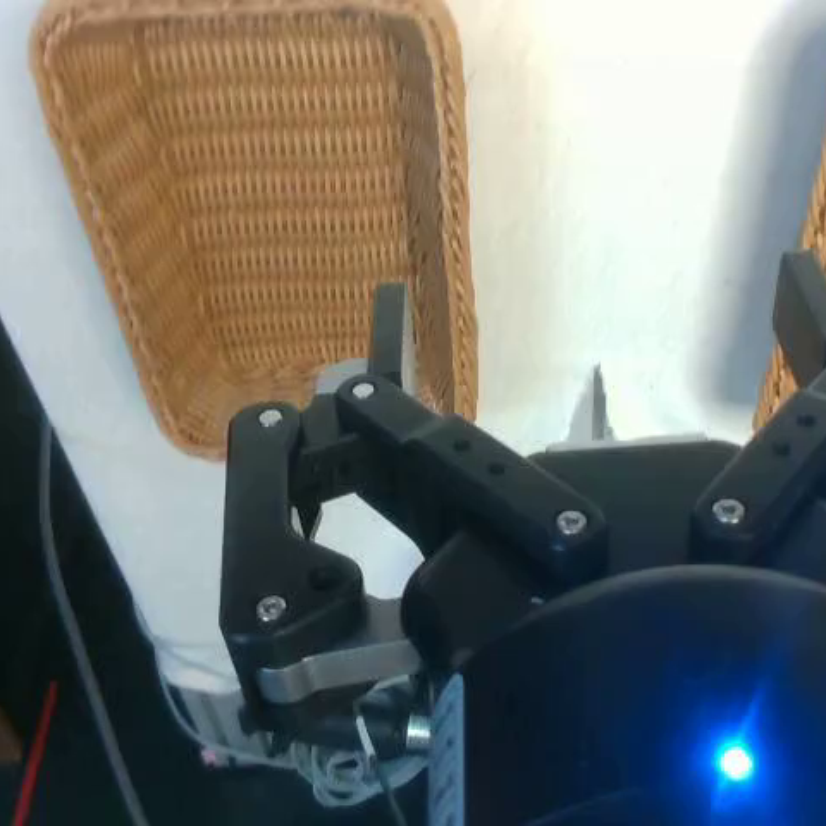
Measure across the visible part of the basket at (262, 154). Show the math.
Physical size ≈ 19.7 cm
Edge pixels: (89, 231), (467, 211)
Apparent size = √((467 − 89)² + (231 − 211)²) = 379 px
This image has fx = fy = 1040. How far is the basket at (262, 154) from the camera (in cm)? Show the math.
Depth = focal length × physical size / apparent size = 1040 × 19.7 / 379 = 54.1 cm
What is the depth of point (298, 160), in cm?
58.0
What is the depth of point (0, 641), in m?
1.150
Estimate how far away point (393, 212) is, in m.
0.603
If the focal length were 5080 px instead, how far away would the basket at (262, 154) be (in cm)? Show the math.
Depth = focal length × physical size / apparent size = 5080 × 19.7 / 379 = 264.1 cm
